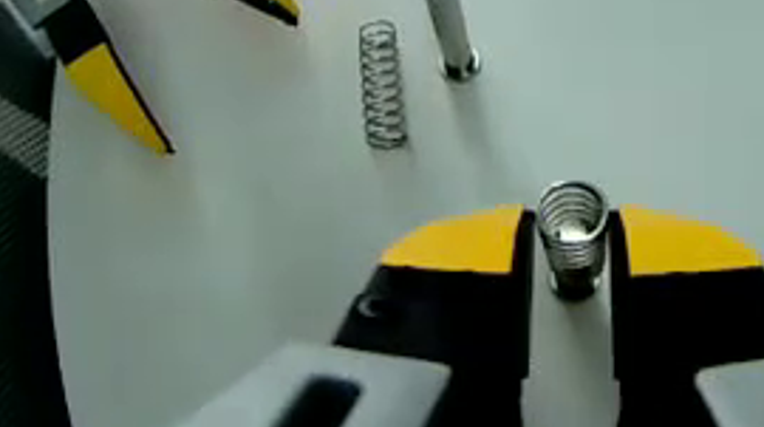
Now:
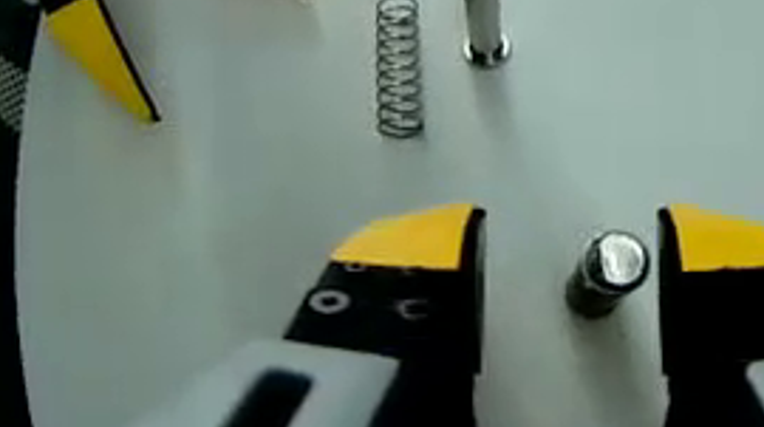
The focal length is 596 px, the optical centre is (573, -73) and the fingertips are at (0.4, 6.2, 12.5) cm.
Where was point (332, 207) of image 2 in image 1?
[334, 217]
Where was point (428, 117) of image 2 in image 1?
[411, 129]
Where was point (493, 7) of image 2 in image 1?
[459, 26]
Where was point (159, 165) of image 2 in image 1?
[176, 192]
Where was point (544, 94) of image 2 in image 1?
[515, 101]
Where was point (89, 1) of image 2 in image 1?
[100, 51]
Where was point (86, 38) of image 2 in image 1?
[100, 83]
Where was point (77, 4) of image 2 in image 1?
[90, 54]
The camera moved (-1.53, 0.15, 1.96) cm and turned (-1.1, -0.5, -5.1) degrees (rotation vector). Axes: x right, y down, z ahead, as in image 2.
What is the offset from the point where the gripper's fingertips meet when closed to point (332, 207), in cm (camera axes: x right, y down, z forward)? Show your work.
In image 1: (334, 217)
Lens distortion: too large to triangulate
Depth ≈ 16.6 cm
Right of the camera ≈ -7.8 cm
Down from the camera ≈ 9.1 cm
From the fingertips = (right, down, depth) - fingertips = (-7.8, 9.1, 16.6) - (0.4, 6.2, 12.5) = (-8.2, 2.9, 4.1) cm
If I closed now, would that point be between the fingertips? no
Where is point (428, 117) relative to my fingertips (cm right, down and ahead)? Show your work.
In image 1: (411, 129)
Lens distortion: too large to triangulate
Depth ≈ 19.2 cm
Right of the camera ≈ -5.0 cm
Down from the camera ≈ 6.5 cm
From the fingertips = (right, down, depth) - fingertips = (-5.0, 6.5, 19.2) - (0.4, 6.2, 12.5) = (-5.4, 0.3, 6.7) cm
If I closed now, would that point be between the fingertips? no
